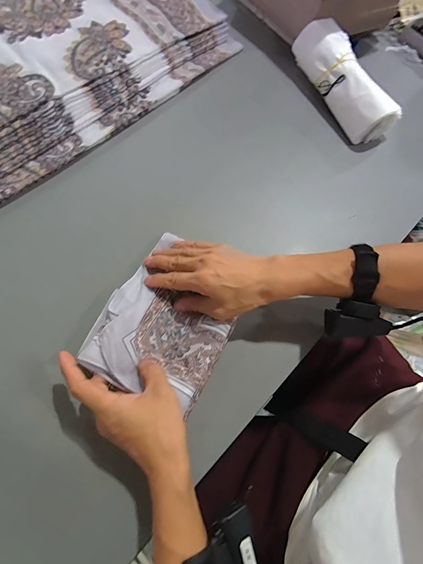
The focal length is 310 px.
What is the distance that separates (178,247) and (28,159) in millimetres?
304

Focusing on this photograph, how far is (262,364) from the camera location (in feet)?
1.49

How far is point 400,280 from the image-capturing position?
0.33 metres

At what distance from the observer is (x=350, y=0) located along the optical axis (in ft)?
1.80

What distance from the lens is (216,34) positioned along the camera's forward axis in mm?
614

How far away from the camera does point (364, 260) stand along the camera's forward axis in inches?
13.17

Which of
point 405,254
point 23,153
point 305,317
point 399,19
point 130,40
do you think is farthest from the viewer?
point 399,19

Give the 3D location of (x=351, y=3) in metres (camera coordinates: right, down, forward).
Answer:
(0.250, -0.500, 0.556)

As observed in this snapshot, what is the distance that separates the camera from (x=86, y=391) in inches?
12.20

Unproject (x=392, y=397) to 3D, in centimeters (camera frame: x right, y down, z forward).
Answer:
(25.1, 16.0, 43.1)

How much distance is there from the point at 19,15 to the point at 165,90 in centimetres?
31.9

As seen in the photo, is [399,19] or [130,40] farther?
[399,19]

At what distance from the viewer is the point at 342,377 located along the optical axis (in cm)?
44.9

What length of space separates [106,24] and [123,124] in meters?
0.22

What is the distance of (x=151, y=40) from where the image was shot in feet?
1.90

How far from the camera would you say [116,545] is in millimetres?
340

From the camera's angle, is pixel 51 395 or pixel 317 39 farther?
pixel 317 39

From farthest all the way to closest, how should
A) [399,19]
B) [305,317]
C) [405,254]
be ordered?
[399,19] → [305,317] → [405,254]

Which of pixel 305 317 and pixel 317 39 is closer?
pixel 305 317

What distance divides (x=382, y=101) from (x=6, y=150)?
2.006 ft

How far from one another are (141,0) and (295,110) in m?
0.38

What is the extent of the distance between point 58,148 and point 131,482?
0.50 m

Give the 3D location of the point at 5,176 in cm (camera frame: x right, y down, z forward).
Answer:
(-32.0, -16.4, 48.1)
